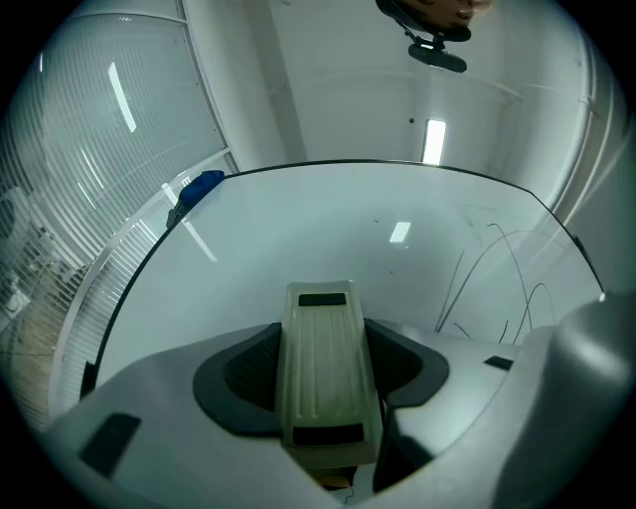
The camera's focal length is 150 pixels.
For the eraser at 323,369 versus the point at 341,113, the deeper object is the point at 341,113.
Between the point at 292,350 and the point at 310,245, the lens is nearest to the point at 292,350.
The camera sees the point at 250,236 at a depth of 0.197 m.
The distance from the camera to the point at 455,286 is 0.119 m.
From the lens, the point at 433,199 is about 0.221 m away.
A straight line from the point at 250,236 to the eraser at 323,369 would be 0.182 m long.
